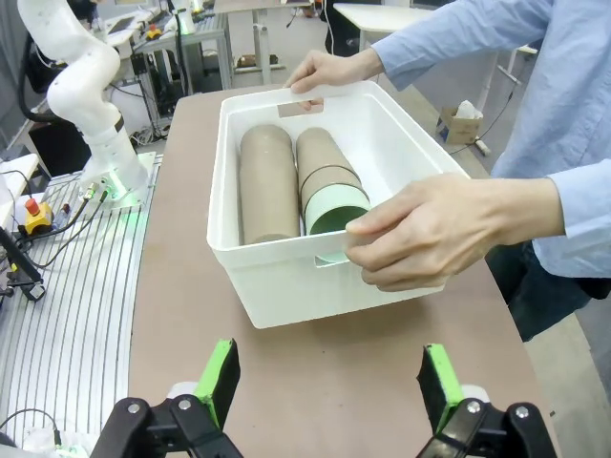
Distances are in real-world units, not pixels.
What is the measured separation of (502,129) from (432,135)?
31.53 inches

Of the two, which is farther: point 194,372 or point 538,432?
point 194,372

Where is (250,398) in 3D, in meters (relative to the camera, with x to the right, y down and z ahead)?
(-0.074, 0.214, 0.422)

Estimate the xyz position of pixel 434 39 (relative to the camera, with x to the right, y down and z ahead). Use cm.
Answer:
(20.7, -32.0, 45.5)

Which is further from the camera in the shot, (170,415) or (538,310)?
(538,310)

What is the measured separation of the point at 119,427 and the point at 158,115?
2711 mm

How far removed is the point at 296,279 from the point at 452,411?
0.264 m

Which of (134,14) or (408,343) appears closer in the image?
(408,343)

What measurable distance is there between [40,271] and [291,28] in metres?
4.708

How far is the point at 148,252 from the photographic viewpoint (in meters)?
0.581

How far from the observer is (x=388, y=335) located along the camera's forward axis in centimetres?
47.7

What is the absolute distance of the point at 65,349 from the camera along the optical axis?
0.589 m

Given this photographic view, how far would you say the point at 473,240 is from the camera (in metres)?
0.249

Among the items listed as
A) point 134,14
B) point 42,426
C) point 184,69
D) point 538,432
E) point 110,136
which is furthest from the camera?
point 134,14

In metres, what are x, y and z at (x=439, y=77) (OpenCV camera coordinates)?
(1.385, -1.669, 3.068)

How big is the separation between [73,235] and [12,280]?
0.234 meters

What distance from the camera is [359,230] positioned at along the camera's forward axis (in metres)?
0.273

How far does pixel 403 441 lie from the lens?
378 mm

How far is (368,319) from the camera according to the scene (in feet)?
1.626

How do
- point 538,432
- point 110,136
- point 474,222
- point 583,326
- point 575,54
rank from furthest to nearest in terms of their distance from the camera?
point 583,326, point 110,136, point 575,54, point 474,222, point 538,432

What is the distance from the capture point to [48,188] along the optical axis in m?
0.917

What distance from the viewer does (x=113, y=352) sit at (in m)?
0.595

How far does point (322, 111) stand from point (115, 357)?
0.613 meters
